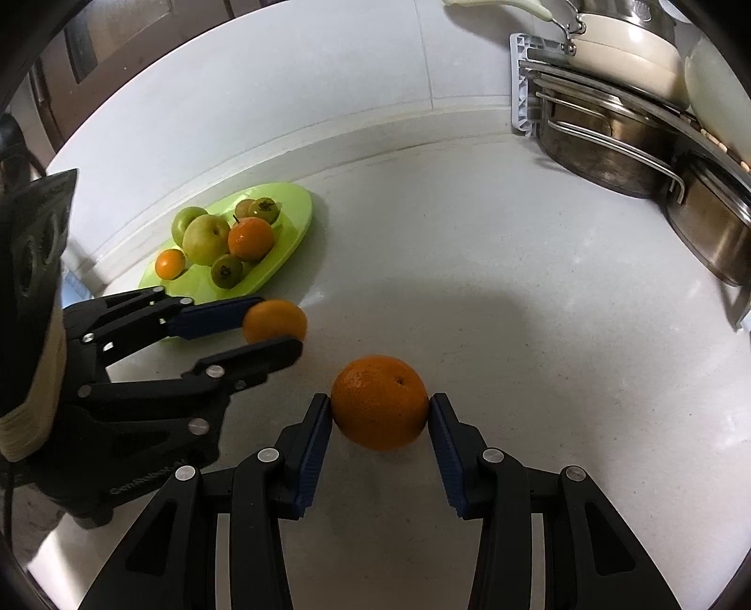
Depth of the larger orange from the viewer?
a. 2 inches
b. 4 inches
b
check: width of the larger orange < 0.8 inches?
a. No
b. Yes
a
